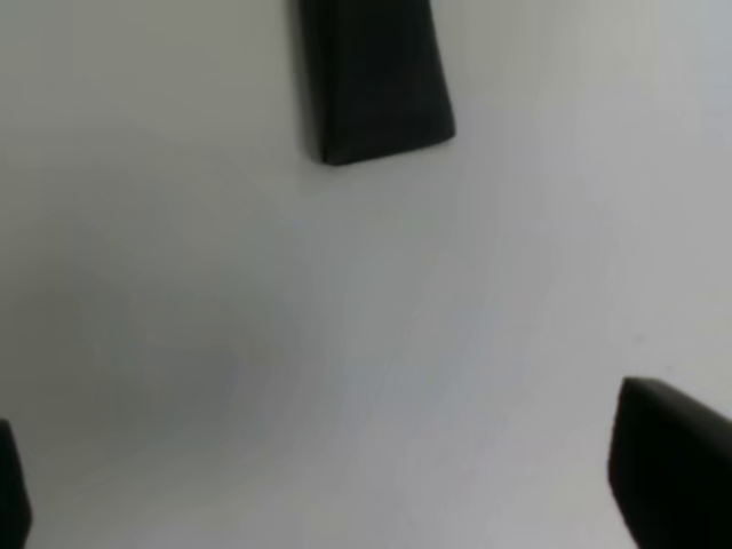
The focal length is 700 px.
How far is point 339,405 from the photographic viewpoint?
12.39 inches

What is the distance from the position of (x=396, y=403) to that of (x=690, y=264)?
6.03 inches

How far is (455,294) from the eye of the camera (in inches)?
12.83

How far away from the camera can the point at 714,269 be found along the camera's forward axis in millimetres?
333

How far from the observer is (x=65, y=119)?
0.342 metres

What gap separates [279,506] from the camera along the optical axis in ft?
1.006

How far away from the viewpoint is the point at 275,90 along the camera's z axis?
34.8 centimetres

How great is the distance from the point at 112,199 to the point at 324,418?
14.3cm

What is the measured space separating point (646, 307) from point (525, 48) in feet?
0.464

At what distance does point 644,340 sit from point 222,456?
19.7cm

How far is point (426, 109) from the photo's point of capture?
1.120 ft

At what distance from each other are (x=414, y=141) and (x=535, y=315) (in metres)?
0.101

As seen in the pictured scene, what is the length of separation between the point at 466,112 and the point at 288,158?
9.0 cm

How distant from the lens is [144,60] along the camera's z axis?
1.151 ft

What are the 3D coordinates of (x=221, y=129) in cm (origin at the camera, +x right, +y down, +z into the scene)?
(-7.4, -7.7, 34.2)

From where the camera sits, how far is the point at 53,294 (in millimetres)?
319

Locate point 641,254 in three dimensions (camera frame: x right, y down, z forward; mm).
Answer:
(127, -16, 334)

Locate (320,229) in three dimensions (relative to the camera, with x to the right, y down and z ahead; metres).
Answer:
(-0.025, -0.028, 0.331)
